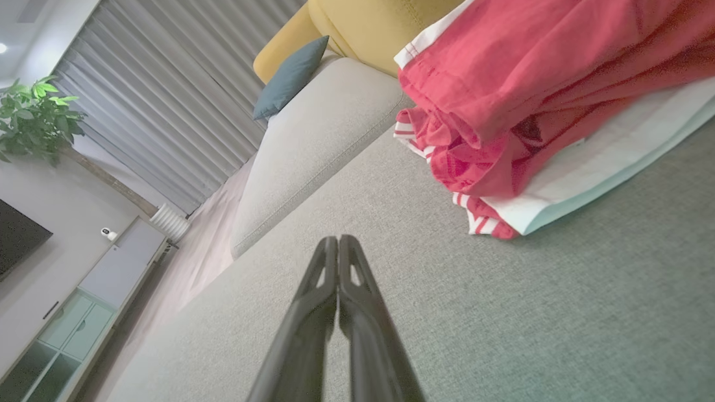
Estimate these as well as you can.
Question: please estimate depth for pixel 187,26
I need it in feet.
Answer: around 10.5 feet

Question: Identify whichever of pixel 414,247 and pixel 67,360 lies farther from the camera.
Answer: pixel 67,360

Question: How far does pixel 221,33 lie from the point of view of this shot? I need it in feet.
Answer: around 10.8 feet

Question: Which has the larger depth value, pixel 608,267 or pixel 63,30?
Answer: pixel 63,30

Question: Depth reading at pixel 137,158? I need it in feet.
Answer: around 12.0 feet

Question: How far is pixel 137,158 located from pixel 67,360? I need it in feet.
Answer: around 8.5 feet

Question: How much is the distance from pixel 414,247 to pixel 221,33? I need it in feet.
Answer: around 12.5 feet

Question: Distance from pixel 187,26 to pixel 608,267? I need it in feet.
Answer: around 13.1 feet

